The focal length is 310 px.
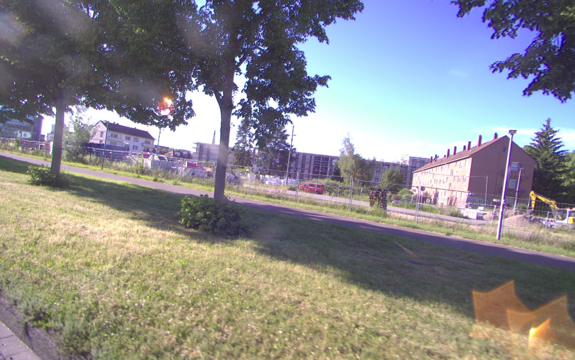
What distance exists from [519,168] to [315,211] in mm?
50724

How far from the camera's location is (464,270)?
7.02 meters

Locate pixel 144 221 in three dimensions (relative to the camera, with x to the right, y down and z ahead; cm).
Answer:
(-349, 97, 755)

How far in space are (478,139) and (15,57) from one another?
6685 centimetres

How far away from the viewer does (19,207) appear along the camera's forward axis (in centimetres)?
697

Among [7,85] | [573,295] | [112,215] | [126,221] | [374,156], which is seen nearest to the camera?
[573,295]

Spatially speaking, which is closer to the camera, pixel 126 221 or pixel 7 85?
pixel 126 221

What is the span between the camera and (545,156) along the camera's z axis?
2314 inches

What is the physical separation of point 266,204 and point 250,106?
28.2 feet

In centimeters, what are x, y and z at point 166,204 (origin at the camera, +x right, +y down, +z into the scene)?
(-449, 88, 1141)

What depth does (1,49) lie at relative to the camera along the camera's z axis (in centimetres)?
1018

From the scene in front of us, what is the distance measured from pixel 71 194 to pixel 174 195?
4.35 metres

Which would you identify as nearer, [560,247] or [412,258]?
[412,258]

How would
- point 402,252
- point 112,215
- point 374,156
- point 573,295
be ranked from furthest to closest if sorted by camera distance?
point 374,156, point 402,252, point 112,215, point 573,295

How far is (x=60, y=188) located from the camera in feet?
42.6

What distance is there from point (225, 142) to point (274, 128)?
2.21 m

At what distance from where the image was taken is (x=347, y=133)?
67531 millimetres

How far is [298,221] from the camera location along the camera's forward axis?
1106 cm

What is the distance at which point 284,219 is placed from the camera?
1134cm

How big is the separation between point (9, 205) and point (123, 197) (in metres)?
5.36

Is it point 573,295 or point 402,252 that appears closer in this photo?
point 573,295

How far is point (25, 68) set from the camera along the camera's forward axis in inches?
485

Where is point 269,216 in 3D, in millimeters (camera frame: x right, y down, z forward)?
(-667, 1306, 11613)
